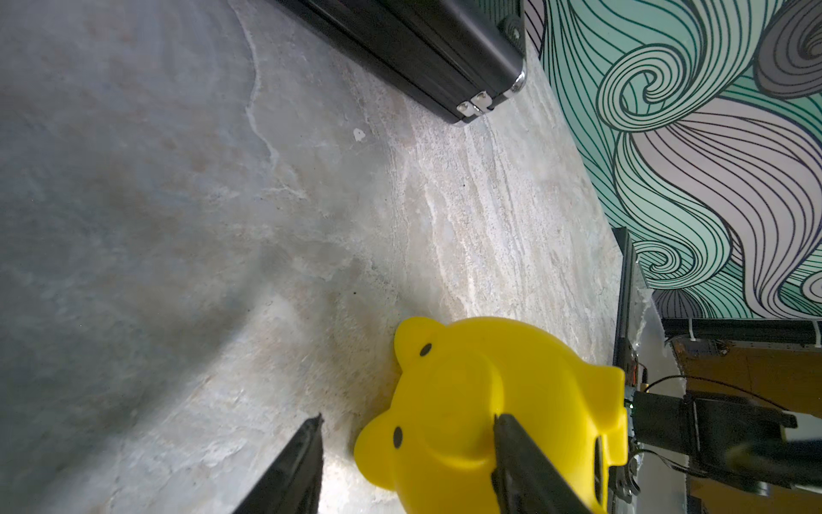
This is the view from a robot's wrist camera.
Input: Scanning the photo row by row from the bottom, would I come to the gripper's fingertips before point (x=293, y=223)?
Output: Yes.
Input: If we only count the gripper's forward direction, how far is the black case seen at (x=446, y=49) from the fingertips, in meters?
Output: Something like 0.141m.
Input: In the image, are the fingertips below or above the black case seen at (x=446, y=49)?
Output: In the image, the fingertips are below the black case seen at (x=446, y=49).
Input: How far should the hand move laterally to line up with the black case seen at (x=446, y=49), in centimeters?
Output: Just about 2.4cm to the right.
